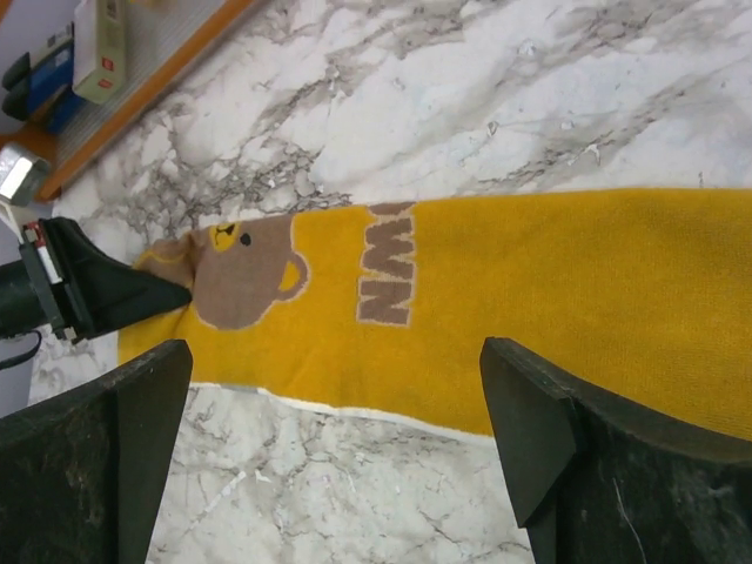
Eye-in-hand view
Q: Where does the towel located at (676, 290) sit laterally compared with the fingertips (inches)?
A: 5.5 to the right
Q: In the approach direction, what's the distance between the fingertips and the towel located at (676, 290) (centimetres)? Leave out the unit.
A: 5.1
